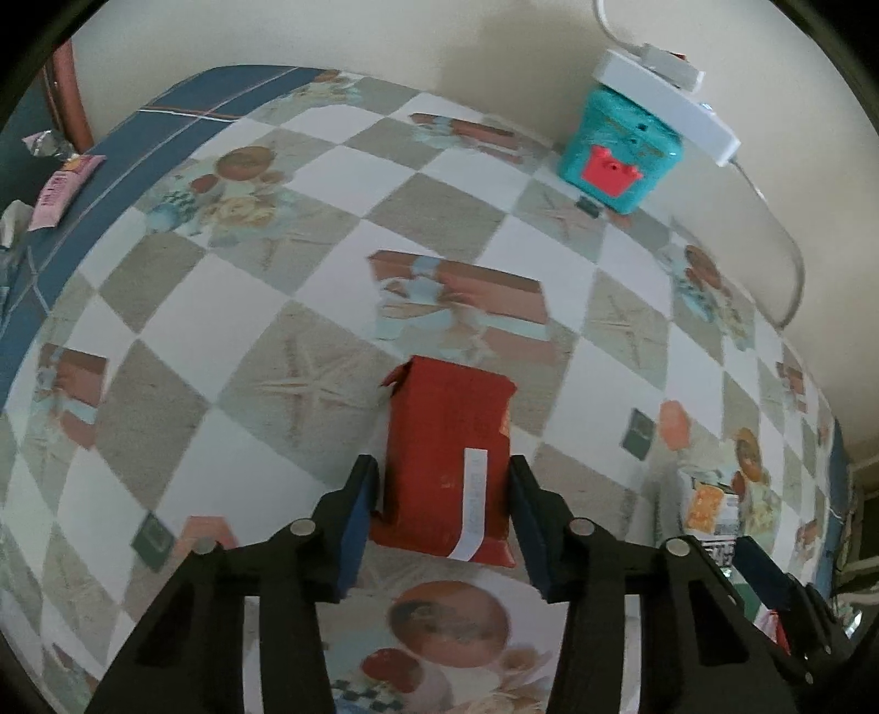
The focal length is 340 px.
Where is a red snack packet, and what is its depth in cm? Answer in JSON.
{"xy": [450, 412], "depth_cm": 11.4}
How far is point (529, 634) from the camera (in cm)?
11.3
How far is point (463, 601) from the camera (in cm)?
11.6
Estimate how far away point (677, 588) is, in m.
0.048
